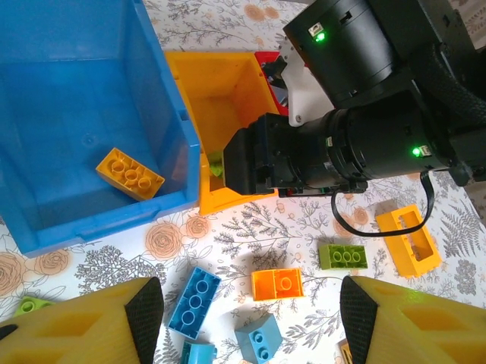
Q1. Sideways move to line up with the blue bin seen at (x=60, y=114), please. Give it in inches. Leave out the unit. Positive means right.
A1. -8.2

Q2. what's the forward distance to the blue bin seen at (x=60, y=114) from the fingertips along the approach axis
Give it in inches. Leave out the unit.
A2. 10.2

